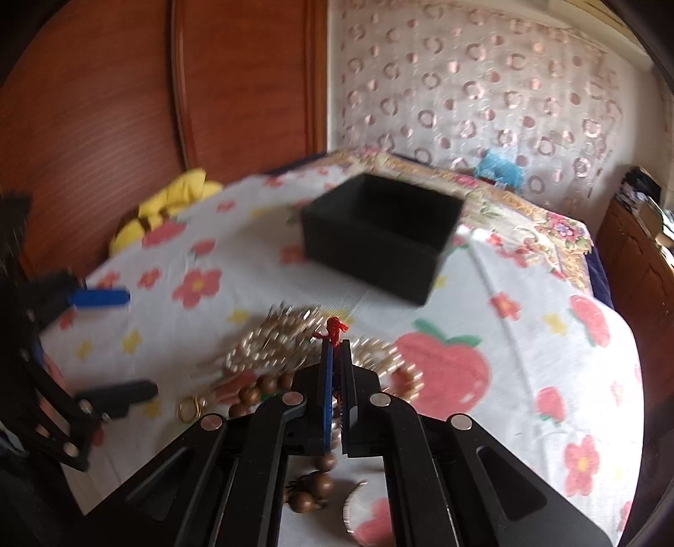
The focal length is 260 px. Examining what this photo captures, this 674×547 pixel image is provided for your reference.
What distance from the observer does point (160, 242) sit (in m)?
0.291

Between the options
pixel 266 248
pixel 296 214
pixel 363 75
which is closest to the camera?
pixel 266 248

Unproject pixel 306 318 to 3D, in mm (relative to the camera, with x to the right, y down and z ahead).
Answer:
(-21, 25, 183)

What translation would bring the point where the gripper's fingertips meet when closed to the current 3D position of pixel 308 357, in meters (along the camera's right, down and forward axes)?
(-0.019, 0.012, 0.036)

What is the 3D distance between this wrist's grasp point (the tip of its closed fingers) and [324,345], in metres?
0.017

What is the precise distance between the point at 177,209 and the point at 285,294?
51.4cm

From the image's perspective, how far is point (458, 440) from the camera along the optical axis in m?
0.056

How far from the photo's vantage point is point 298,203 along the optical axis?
349 mm

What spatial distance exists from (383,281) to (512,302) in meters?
0.135

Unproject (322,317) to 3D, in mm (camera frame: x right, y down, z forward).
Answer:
(-10, 26, 195)

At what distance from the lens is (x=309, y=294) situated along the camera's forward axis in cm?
22.2

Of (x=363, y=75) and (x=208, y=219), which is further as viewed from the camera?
(x=363, y=75)

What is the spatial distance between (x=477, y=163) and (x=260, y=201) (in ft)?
6.266

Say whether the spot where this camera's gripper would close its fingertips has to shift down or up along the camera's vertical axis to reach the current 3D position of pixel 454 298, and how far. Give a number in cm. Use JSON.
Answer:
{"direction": "up", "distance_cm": 2.3}

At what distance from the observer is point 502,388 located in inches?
5.96

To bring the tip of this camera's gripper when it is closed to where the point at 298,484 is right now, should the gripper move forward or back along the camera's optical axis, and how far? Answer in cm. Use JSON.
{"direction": "back", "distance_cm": 2.1}

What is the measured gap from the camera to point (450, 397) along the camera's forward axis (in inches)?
5.96

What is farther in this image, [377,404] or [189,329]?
[189,329]

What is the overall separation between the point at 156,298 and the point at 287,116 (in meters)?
1.144

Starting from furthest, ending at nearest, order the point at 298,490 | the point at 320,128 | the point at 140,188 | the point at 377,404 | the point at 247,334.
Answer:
the point at 320,128
the point at 140,188
the point at 247,334
the point at 298,490
the point at 377,404

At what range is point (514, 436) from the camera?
4.85 inches

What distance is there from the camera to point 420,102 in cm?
153.8

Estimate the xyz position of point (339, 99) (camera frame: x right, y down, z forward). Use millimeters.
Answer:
(30, -1597, 1845)

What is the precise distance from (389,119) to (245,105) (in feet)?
4.545

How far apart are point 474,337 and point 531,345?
6.1 cm

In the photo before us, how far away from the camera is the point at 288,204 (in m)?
0.349

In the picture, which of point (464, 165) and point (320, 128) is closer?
point (320, 128)
